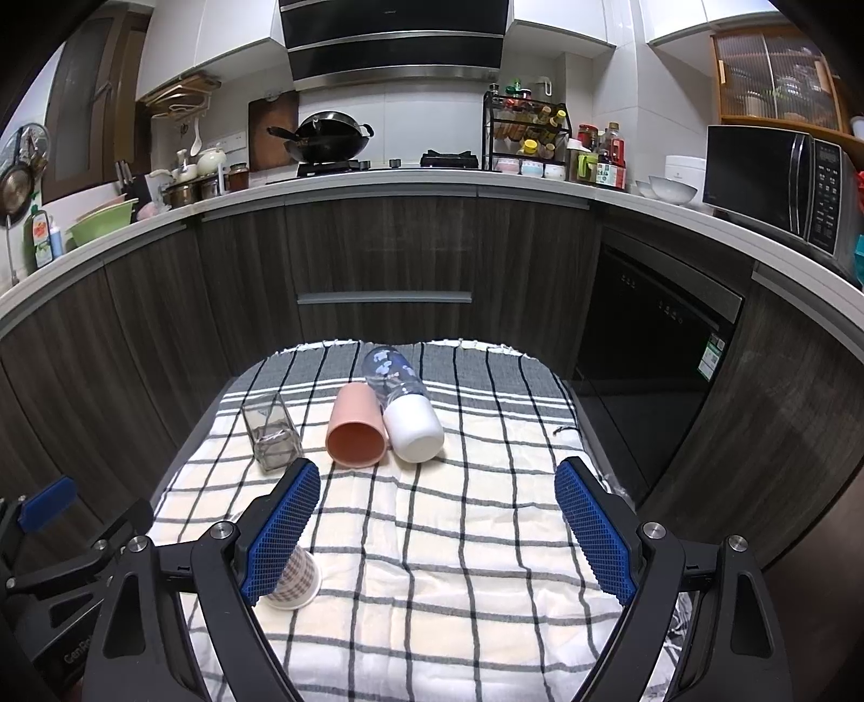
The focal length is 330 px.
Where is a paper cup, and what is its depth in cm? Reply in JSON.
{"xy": [298, 586], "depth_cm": 23.3}
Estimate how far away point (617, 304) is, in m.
0.84
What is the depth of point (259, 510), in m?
0.08
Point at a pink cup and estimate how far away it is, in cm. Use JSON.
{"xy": [355, 442], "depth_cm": 41.1}
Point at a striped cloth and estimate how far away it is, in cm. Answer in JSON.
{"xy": [460, 586], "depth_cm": 26.9}
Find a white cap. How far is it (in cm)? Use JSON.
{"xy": [412, 423], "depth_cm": 38.7}
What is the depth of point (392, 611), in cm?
24.6
